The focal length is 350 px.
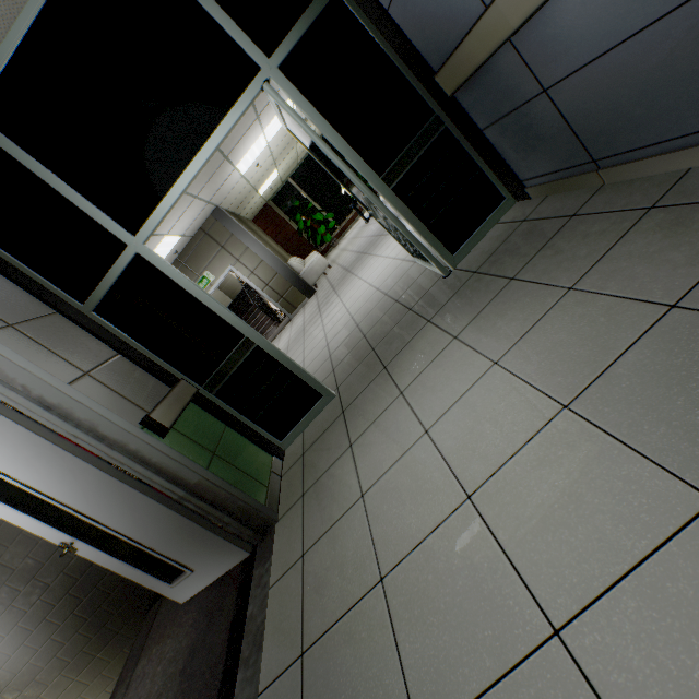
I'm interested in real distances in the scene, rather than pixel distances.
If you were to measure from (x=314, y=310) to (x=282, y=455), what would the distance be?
4906 millimetres

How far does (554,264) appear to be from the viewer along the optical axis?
193 centimetres

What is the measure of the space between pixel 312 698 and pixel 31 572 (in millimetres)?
3539

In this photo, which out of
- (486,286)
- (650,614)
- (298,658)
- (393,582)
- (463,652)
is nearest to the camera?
(650,614)

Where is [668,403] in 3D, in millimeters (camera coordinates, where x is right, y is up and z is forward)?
(947, -160, 1036)

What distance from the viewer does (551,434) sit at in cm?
127

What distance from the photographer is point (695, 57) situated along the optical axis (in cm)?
128

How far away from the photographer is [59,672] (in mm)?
3660

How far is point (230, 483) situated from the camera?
2.49 m

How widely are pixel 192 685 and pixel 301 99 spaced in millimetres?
3782

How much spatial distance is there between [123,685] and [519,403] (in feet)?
11.8

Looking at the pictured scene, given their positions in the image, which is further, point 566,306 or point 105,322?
point 105,322

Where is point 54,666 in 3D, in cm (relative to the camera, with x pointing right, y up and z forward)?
(-307, -329, 363)

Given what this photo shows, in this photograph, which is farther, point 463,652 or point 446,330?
point 446,330

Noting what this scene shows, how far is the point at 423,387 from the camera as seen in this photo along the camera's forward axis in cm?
215

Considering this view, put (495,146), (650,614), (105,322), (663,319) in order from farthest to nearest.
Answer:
1. (105,322)
2. (495,146)
3. (663,319)
4. (650,614)

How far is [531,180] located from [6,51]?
3.63 metres

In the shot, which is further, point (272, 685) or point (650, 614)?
point (272, 685)

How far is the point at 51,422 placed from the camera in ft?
6.71

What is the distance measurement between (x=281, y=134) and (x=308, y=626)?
10400 millimetres

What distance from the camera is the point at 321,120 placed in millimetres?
2574

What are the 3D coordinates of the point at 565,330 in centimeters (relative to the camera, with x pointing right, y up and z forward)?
(96, 8, 155)

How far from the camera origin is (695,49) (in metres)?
1.27
